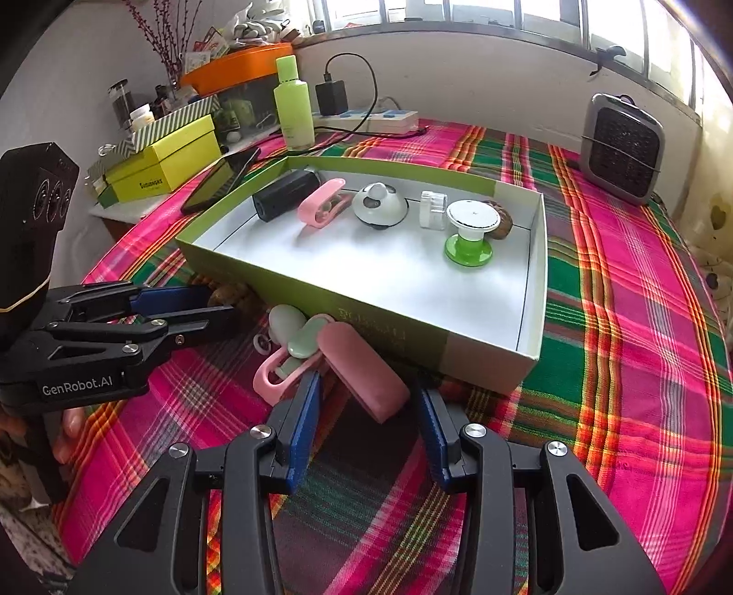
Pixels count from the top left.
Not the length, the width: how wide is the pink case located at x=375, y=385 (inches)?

My estimate is 0.7in.

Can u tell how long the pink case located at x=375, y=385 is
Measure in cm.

It measures roughly 4.8cm.

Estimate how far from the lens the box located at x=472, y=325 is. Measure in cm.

I'd say 14.4cm.

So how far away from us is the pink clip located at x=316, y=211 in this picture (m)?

0.204m from the camera.

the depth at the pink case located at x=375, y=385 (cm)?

Estimated at 11.0cm.

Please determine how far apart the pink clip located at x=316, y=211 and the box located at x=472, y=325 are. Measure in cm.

13.8cm or so.

